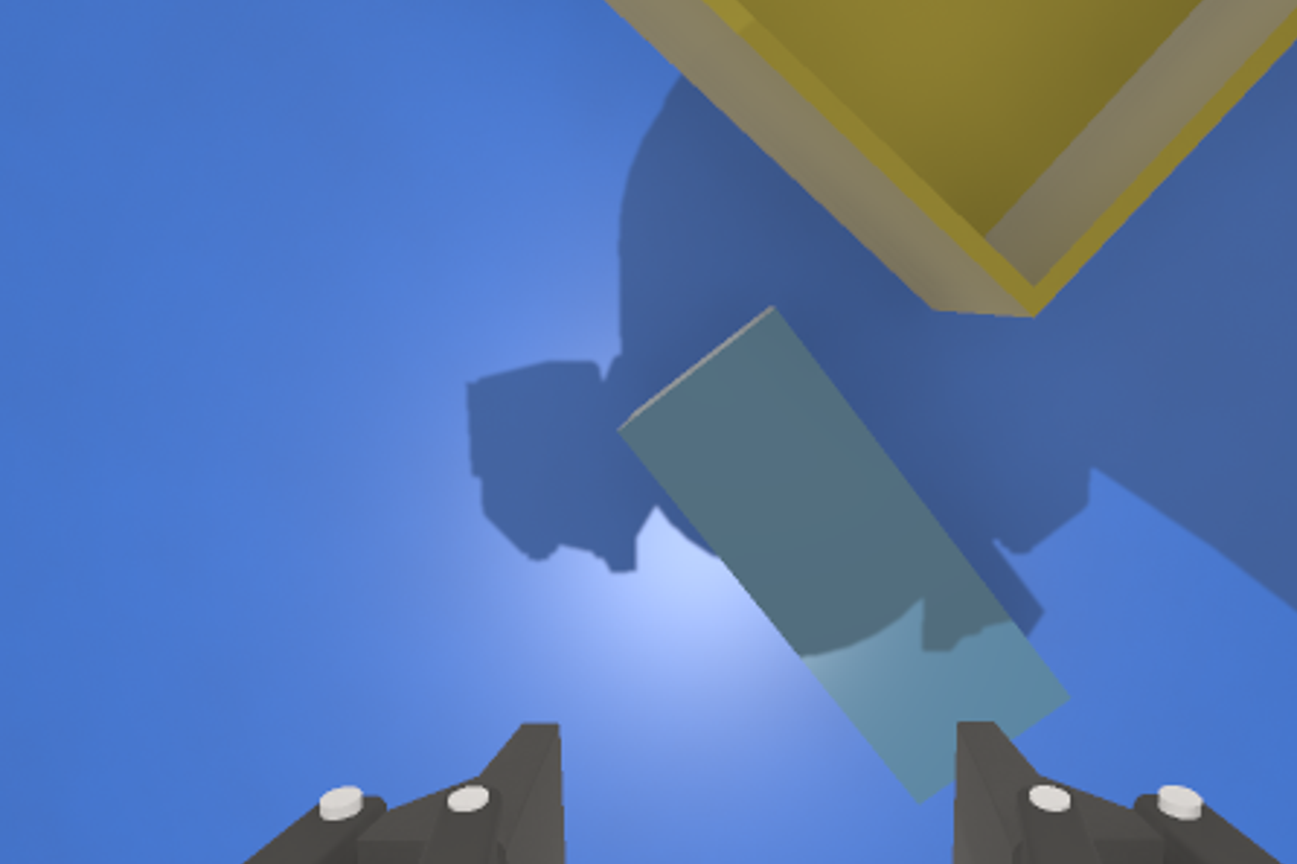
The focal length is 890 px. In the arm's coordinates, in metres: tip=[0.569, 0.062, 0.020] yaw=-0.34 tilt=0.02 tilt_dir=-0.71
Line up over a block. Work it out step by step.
Block: pixel (838, 551)
Where the gripper would land: (751, 607)
Error right in the picture ≈ 0.017 m
Error up in the picture ≈ 0.023 m
Picture right, in the arm's axes = (cos(yaw), sin(yaw)) = (cos(-0.34), sin(-0.34)) = (0.943, -0.333)
Picture up, in the arm's axes = (-sin(yaw), cos(yaw)) = (0.333, 0.943)
Move = error right × picture right + error up × picture up = 0.017 × (0.943, -0.333) + 0.023 × (0.333, 0.943) = (0.024, 0.016) m
New position = tip + move = (0.569, 0.062) + (0.024, 0.016) = (0.593, 0.078) m
Distance to move = √(0.024² + 0.016²) = 0.029 m
Lined up to begin with (within 0.02 m)? 0.029 ≥ 0.02, so no
